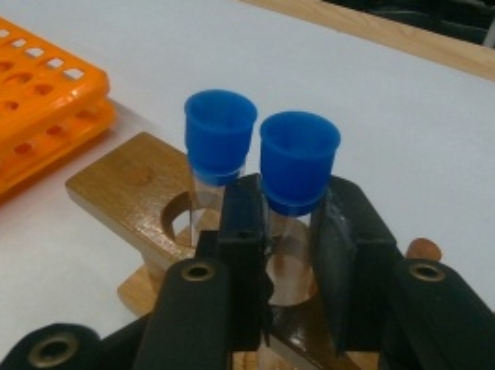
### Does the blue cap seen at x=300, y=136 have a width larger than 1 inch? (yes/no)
no

